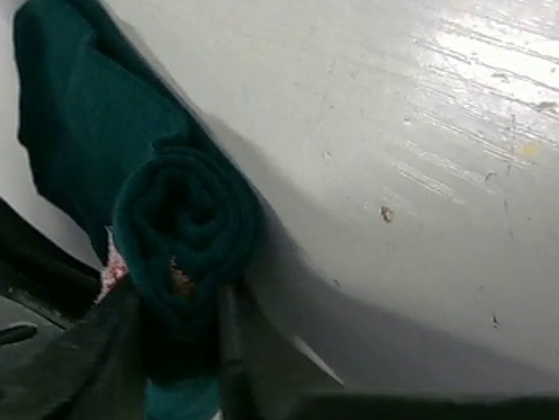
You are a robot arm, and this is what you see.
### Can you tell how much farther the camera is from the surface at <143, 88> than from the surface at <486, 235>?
The surface at <143, 88> sits deeper in the scene than the surface at <486, 235>, by 56 mm.

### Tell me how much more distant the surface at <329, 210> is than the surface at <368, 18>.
The distance from the camera to the surface at <329, 210> minus the distance to the surface at <368, 18> comes out to 21 mm.

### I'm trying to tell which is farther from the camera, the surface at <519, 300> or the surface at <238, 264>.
Ranking the surface at <519, 300> and the surface at <238, 264> by depth, the farther comes out as the surface at <238, 264>.

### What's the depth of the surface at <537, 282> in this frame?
From the lens, the surface at <537, 282> is about 93 mm away.

